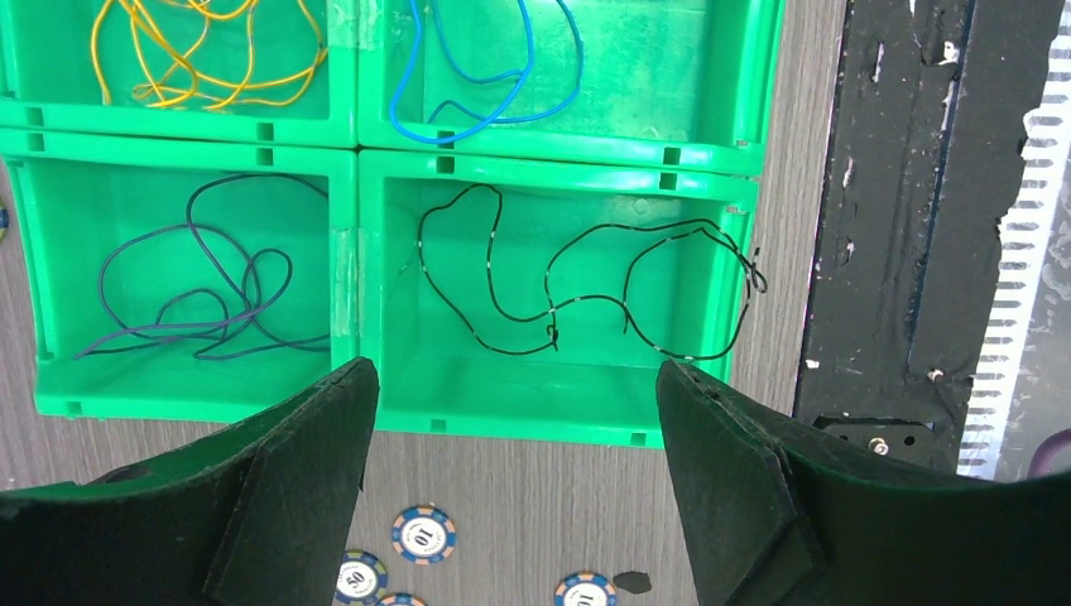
Measure the width of the poker-chip disc seen at (426, 533) from the image. Answer: approximately 3.9 cm
Where along the depth axis is the poker-chip disc seen at (426, 533), counting from the camera? Answer: approximately 33.9 cm
